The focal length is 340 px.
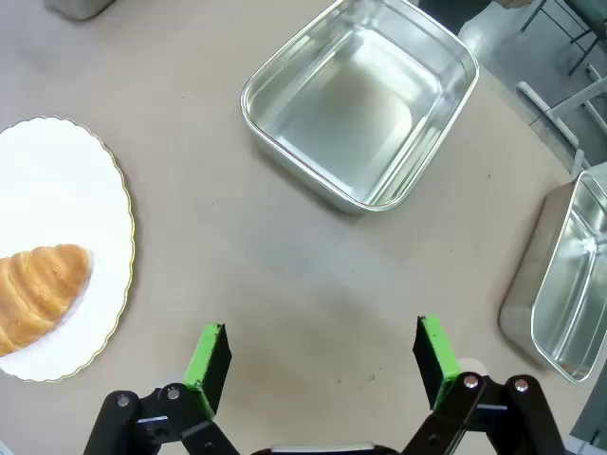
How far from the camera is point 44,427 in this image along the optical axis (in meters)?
0.199

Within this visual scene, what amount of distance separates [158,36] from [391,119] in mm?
223

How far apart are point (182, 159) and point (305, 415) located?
21.4 centimetres

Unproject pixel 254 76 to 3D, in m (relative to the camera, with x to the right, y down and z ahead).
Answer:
(-0.032, -0.102, 0.204)

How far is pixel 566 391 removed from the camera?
0.855 ft

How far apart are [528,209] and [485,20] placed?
179.3 cm

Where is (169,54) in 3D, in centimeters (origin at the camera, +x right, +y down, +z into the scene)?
(-11.8, -15.8, 25.6)

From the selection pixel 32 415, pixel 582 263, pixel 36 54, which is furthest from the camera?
pixel 582 263

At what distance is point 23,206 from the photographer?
0.708 ft

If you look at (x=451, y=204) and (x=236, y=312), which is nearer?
(x=236, y=312)

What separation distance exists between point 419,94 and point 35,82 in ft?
1.208

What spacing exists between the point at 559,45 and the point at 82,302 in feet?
8.343

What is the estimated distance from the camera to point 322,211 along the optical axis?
25.4cm

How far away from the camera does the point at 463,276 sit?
10.35 inches

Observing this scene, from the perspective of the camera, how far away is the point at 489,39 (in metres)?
1.402

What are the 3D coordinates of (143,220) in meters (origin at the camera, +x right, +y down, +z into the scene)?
(-0.119, -0.010, 0.236)

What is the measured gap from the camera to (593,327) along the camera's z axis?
0.250 metres

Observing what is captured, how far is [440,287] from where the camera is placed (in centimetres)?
25.9

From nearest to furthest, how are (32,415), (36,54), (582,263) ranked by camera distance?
1. (32,415)
2. (36,54)
3. (582,263)

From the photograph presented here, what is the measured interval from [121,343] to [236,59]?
24.7 cm

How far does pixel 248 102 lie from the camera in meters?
0.208

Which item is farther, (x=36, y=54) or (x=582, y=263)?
(x=582, y=263)

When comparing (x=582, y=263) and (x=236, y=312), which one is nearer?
(x=236, y=312)
